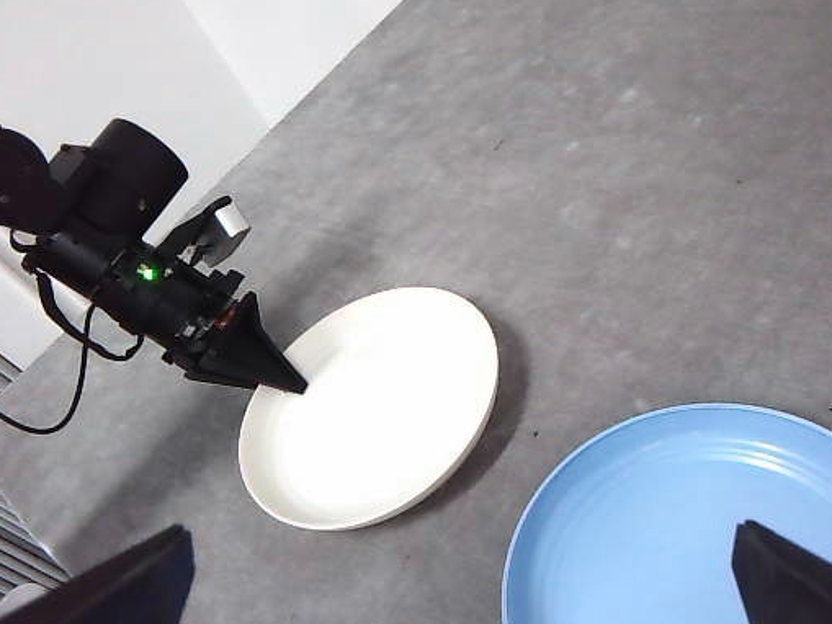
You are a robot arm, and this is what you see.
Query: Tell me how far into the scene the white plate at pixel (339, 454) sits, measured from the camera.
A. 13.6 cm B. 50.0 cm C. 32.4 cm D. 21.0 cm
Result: B
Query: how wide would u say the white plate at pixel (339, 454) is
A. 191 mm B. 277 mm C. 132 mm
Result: A
